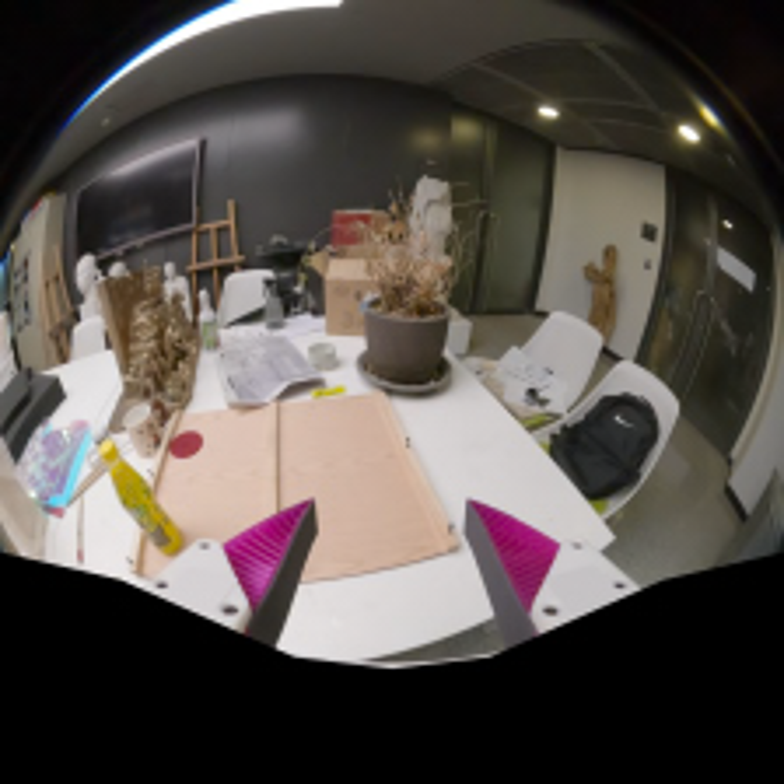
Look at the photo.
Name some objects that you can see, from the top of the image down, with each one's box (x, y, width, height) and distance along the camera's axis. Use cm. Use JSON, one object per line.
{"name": "potted dried plant", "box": [364, 196, 102, 189], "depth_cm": 71.3}
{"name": "wooden easel", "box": [186, 200, 59, 115], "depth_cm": 212.5}
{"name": "wooden statue", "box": [584, 245, 32, 98], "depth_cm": 264.4}
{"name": "cardboard box", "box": [326, 259, 48, 77], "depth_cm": 100.2}
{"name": "white chair", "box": [217, 270, 59, 59], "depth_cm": 178.2}
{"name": "white chair", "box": [522, 312, 80, 98], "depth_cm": 140.1}
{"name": "newspaper", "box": [217, 329, 105, 77], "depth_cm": 87.0}
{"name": "newspaper", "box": [497, 346, 70, 70], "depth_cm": 143.6}
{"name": "black backpack", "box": [550, 392, 108, 108], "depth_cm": 90.1}
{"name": "wooden board", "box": [158, 392, 300, 189], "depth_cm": 50.9}
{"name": "white cup", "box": [122, 402, 39, 56], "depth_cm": 49.7}

